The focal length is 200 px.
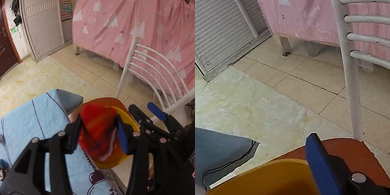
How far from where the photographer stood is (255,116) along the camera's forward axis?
1368mm

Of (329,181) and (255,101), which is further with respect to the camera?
(255,101)

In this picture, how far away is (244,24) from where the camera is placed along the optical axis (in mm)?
2054

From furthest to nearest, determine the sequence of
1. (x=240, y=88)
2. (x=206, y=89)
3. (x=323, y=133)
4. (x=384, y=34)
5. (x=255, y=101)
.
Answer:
(x=206, y=89)
(x=240, y=88)
(x=255, y=101)
(x=323, y=133)
(x=384, y=34)

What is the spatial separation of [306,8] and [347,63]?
984 millimetres

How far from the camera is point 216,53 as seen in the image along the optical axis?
6.461 feet

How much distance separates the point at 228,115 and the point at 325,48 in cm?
95.8

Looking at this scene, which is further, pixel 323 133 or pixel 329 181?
pixel 323 133

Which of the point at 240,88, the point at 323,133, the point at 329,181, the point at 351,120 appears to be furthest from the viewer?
the point at 240,88

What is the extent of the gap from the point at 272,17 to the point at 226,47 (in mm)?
741

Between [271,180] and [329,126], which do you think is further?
[329,126]

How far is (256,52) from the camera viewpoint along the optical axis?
2.10 metres

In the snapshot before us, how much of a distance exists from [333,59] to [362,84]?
1.160 feet

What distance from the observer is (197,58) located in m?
1.84

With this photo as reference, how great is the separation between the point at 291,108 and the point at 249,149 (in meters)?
0.90

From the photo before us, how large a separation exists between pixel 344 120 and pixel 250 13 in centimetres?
163.0

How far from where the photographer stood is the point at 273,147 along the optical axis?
113.0 centimetres

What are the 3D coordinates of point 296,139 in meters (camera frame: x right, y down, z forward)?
(0.028, 0.240, 1.124)

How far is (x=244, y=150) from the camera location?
0.41 metres

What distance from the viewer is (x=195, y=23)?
1696 mm

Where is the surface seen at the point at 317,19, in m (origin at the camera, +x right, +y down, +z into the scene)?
(0.178, -0.496, 1.229)

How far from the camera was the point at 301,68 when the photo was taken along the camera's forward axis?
1.60 metres

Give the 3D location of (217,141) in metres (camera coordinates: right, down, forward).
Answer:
(-0.142, 0.087, 0.361)
